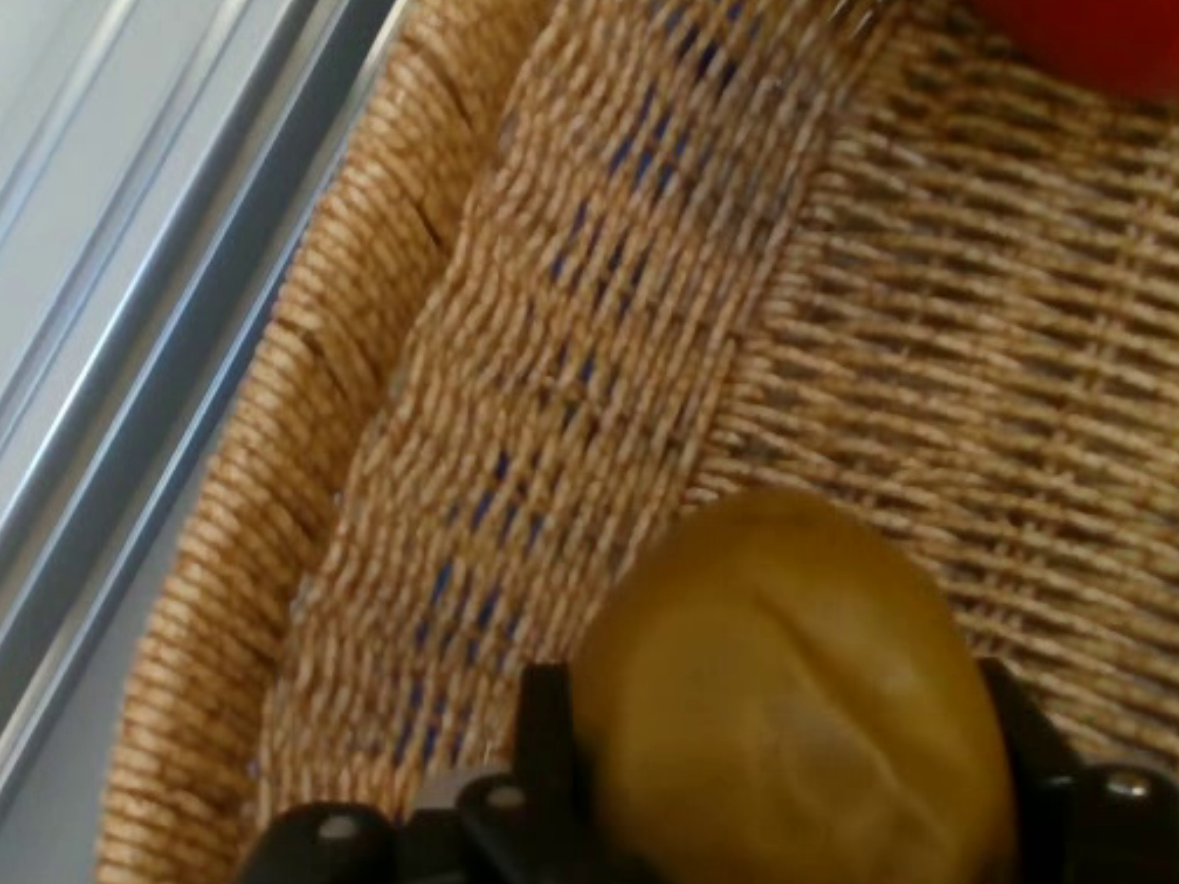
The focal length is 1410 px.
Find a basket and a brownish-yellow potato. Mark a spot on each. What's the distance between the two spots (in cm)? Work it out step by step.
Basket: at (702, 213), depth ~ 23.9 cm
Brownish-yellow potato: at (791, 740), depth ~ 14.5 cm
Difference in the image plane ~ 7.2 cm
Depth difference = 23.9 - 14.5 = 9.4 cm
Total distance = sqrt(difference in the image plane**2 + depth difference**2) = sqrt(7.2**2 + 9.4**2) = 11.8 cm
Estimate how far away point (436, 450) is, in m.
0.21
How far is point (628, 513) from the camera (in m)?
0.23
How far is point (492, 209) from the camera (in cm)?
21.5
